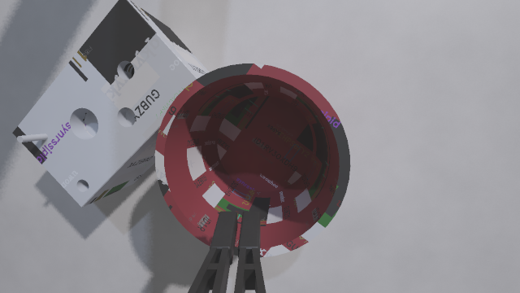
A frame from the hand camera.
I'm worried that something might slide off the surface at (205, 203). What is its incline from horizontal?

88 degrees

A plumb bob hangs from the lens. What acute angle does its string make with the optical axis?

11 degrees

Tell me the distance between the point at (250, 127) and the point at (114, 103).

9 cm

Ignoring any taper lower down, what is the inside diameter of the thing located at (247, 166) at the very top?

9 cm

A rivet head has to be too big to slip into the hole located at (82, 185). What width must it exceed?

1 cm

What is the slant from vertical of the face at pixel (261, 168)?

90 degrees

